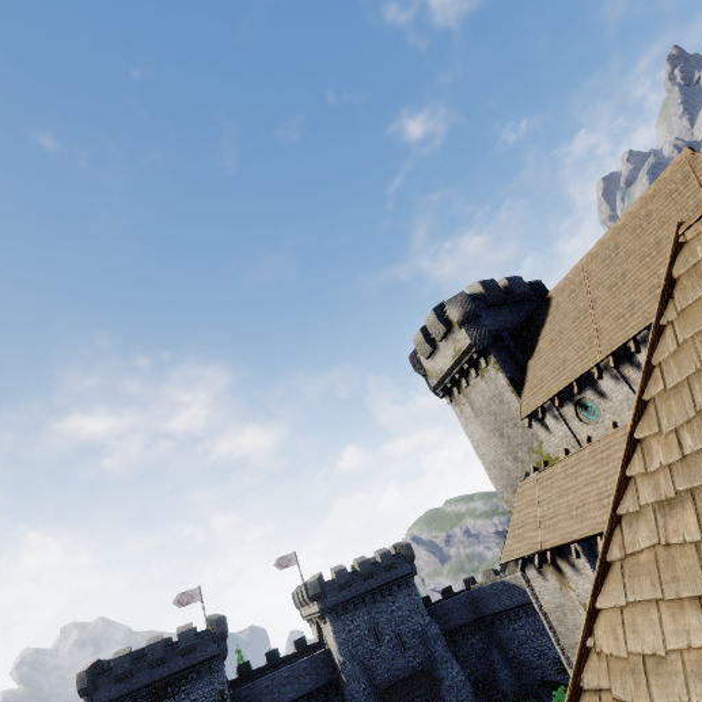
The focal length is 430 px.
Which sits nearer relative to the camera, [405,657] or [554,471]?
[554,471]

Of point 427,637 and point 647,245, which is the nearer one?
point 647,245

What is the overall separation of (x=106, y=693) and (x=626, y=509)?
45.1 metres

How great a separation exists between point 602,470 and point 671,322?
16523mm

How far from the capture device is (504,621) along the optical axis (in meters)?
44.0

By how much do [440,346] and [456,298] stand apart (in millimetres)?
3766

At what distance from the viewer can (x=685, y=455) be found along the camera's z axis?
131 inches

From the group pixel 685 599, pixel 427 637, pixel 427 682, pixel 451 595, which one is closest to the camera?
pixel 685 599

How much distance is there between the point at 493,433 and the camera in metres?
26.6

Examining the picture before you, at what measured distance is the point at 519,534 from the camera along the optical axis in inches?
854

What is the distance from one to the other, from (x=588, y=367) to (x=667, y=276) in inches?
681

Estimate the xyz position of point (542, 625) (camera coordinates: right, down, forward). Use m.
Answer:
(18.54, 26.67, 41.69)

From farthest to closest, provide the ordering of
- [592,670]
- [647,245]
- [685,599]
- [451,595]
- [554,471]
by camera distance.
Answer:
[451,595], [554,471], [647,245], [592,670], [685,599]

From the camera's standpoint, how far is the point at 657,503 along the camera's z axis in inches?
134

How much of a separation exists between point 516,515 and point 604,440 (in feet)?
21.9

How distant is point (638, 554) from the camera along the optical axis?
341cm

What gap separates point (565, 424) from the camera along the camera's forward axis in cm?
2154

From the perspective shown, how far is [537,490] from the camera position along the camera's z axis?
2140cm

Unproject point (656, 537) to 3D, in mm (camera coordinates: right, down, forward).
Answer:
(2304, 1412, 3295)

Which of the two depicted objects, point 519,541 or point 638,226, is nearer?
point 638,226

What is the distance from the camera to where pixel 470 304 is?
2627 cm

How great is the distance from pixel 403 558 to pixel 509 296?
3089cm

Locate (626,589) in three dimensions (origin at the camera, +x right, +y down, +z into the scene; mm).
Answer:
(2137, 1862, 3366)
